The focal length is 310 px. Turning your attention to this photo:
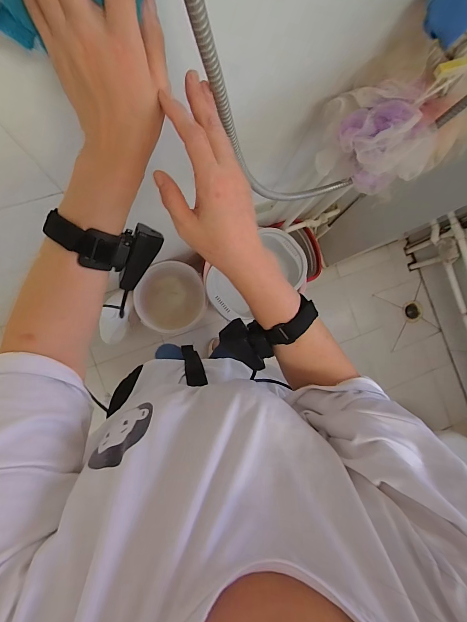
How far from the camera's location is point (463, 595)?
0.162 meters

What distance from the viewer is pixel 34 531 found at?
188 millimetres

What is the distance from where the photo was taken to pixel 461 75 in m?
0.408

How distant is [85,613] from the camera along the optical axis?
0.502ft

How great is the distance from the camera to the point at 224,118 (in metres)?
0.310

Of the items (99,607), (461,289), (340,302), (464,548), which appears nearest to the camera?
(99,607)

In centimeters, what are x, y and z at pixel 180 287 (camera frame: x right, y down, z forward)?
(-22.8, -10.1, 133.9)

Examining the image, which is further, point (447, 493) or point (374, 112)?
point (374, 112)

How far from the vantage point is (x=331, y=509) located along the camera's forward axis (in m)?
0.210

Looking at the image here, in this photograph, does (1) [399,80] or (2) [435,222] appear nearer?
(1) [399,80]

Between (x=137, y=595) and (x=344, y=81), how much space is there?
24.59 inches

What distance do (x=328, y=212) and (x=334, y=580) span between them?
3.897 feet

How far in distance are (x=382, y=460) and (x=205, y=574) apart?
141mm

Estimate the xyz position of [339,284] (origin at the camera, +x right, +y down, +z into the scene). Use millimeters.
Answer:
(504, -128, 1478)

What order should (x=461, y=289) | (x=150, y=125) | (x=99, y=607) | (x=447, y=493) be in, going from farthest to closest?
(x=461, y=289) > (x=150, y=125) > (x=447, y=493) > (x=99, y=607)

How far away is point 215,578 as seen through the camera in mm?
174

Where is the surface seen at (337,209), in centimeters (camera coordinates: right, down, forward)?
(40.2, -39.2, 120.5)

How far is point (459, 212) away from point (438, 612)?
140.4 cm

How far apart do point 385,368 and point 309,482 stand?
4.926ft

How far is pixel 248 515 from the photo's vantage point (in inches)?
8.13

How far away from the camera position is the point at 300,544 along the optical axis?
0.637ft

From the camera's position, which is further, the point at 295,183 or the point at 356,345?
the point at 356,345

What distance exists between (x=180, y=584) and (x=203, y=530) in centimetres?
3.0
